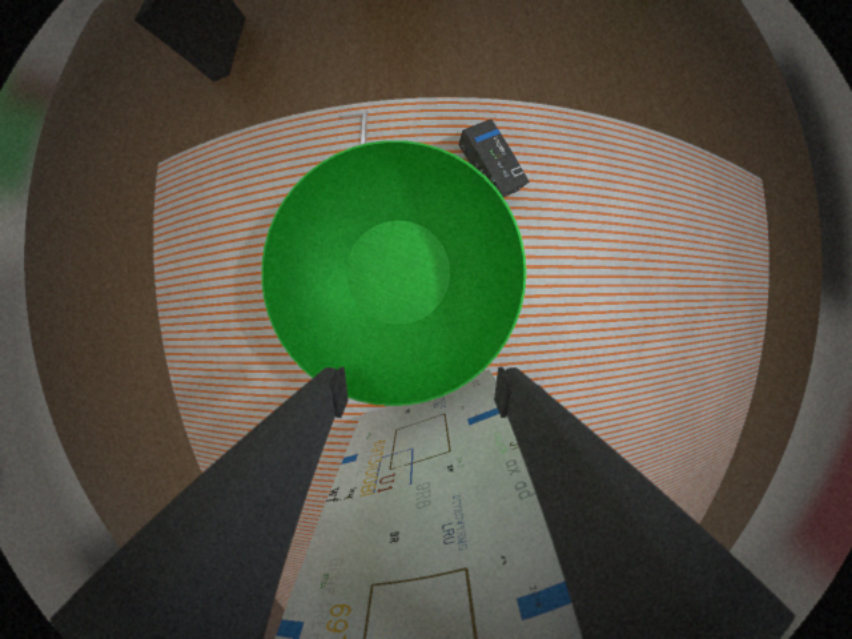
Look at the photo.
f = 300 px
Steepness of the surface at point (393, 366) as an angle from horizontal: 57 deg
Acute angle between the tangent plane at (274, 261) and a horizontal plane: 81 deg
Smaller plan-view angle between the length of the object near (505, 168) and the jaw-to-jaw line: 62 deg
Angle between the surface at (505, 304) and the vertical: 16 deg
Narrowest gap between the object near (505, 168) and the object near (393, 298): 2.4 centimetres
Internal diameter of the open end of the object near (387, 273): 16.6 centimetres
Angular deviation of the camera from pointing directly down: 10 deg
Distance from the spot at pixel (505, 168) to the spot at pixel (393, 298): 13.8 centimetres
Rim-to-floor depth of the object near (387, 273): 7.0 centimetres
